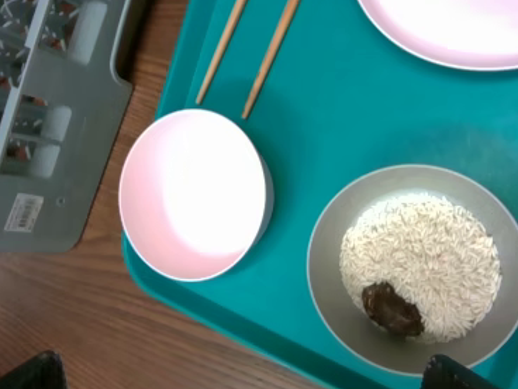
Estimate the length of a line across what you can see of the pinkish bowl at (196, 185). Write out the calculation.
True size ≈ 11.3 cm
Edge pixels: (138, 140), (247, 249)
Size in pixels = sqrt((247 - 138)^2 + (249 - 140)^2) = 154 px
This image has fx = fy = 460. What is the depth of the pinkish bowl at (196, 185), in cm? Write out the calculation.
Distance = focal length * true size / size in pixels = 460 * 11.3 / 154 = 33.8 cm
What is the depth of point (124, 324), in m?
0.41
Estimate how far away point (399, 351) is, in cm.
27.6
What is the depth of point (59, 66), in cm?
33.2
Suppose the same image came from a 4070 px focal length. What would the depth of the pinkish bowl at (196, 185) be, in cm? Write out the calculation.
Distance = focal length * true size / size in pixels = 4070 * 11.3 / 154 = 298.6 cm
